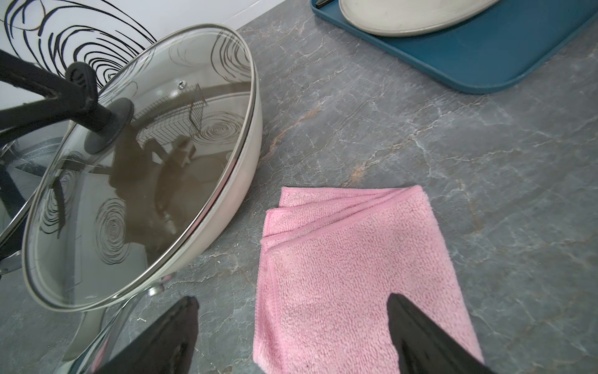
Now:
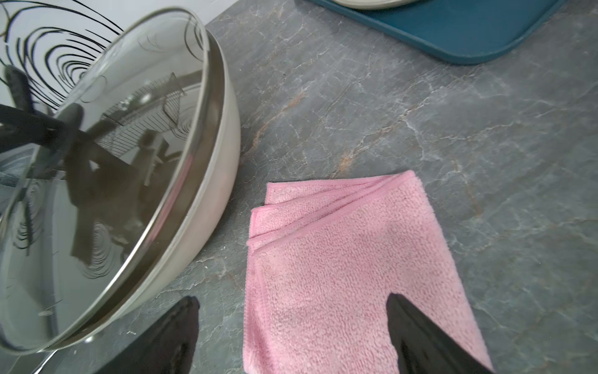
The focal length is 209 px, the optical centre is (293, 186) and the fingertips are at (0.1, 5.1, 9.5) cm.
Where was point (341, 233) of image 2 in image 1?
[351, 238]
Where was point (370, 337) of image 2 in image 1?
[374, 335]
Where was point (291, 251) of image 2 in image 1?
[304, 251]
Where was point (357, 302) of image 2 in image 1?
[363, 302]
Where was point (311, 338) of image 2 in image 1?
[319, 332]
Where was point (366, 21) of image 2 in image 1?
[382, 46]
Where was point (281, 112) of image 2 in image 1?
[297, 123]
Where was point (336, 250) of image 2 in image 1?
[346, 253]
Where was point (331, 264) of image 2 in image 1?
[341, 266]
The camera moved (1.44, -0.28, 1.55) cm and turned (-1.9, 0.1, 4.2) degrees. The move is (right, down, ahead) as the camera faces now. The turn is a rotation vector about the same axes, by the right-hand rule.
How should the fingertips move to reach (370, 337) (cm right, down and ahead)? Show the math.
Same point in image 1: (374, 335)
Lens distortion: small
Without the rotation = (374, 335) rotated by (1.9, -0.1, -4.2) degrees = (382, 319)
Disparity in y = 319 - 337 = -18 px
Pixels from centre = 319 - 186 = 133 px
Depth = (focal length × move down - pixels from centre × move ahead) / disparity = (209 × (-0.28) - 133 × 1.55) / (-18) = (-58.52 - 206.15) / (-18) = -264.67 / (-18) = 14.7 cm
Right of the camera ≈ 5.4 cm
Down from the camera ≈ 9.9 cm
From the fingertips = (right, down, depth) - fingertips = (5.4, 9.9, 14.7) - (0.1, 5.1, 9.5) = (5.3, 4.8, 5.2) cm
Would the fingertips close on that exact spot? no
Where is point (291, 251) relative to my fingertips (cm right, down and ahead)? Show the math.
Same point in image 1: (304, 251)
Lens distortion: small
Without the rotation = (304, 251) rotated by (1.9, -0.1, -4.2) degrees = (308, 243)
Disparity in x = 308 - 291 = 17 px
Pixels from centre = 308 - 293 = 15 px
Depth = (focal length × move right - pixels from centre × move ahead) / disparity = (209 × 1.44 - 15 × 1.55) / 17 = (300.96 - 23.25) / 17 = 277.71 / 17 = 16.3 cm
Right of the camera ≈ -0.1 cm
Down from the camera ≈ 4.7 cm
From the fingertips = (right, down, depth) - fingertips = (-0.1, 4.7, 16.3) - (0.1, 5.1, 9.5) = (-0.2, -0.4, 6.8) cm
Would the fingertips close on that exact spot? no
